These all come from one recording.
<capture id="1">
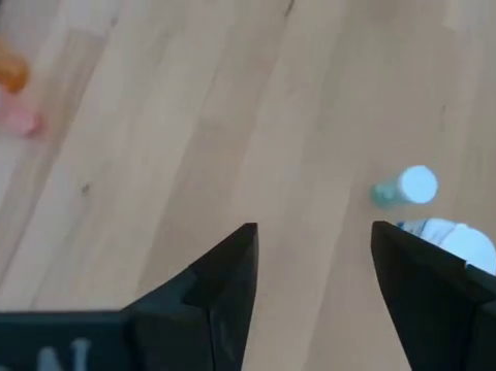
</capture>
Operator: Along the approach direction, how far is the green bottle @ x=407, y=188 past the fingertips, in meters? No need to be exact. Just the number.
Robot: 0.12
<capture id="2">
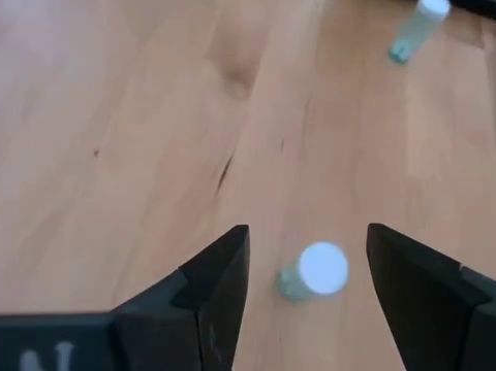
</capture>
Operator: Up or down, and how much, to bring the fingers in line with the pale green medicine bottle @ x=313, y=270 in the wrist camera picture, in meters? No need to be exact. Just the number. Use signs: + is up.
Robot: -0.05
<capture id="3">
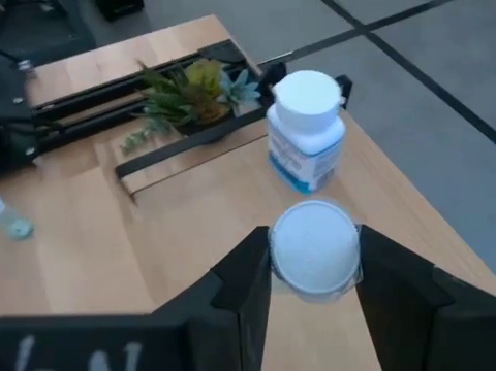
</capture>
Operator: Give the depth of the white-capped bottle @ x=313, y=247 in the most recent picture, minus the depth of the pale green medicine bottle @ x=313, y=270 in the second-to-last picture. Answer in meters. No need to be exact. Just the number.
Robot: -0.08
